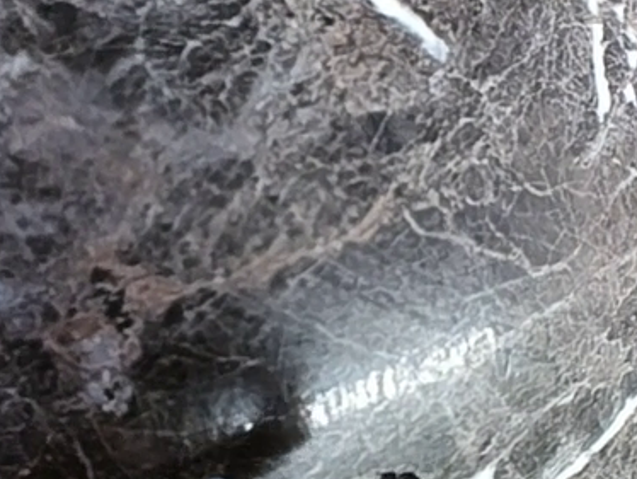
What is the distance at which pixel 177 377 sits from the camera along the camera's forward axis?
0.100 metres

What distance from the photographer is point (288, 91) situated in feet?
0.336

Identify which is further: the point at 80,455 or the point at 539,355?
the point at 539,355

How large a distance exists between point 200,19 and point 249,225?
0.122 feet

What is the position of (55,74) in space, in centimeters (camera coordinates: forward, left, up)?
(8.5, 4.2, 2.6)

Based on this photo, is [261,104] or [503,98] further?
[503,98]

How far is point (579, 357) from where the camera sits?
147 mm

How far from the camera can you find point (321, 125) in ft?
0.348

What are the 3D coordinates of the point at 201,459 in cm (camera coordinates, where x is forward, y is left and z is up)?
(10.4, 2.1, -4.2)

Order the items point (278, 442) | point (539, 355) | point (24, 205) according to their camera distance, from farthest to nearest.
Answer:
point (539, 355) → point (278, 442) → point (24, 205)

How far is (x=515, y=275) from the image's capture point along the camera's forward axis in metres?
0.131

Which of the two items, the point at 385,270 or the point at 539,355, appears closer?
the point at 385,270

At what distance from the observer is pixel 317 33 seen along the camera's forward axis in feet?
0.339

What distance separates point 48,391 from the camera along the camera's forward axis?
91 mm

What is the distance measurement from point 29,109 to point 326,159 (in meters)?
0.053

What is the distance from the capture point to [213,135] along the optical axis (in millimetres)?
98

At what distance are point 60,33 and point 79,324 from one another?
0.160ft

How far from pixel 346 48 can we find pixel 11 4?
6.1cm

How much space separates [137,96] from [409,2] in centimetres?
5.8

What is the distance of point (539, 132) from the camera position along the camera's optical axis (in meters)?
0.130

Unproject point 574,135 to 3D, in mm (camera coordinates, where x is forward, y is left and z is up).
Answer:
(135, -64, 25)

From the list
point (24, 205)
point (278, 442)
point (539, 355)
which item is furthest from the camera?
point (539, 355)
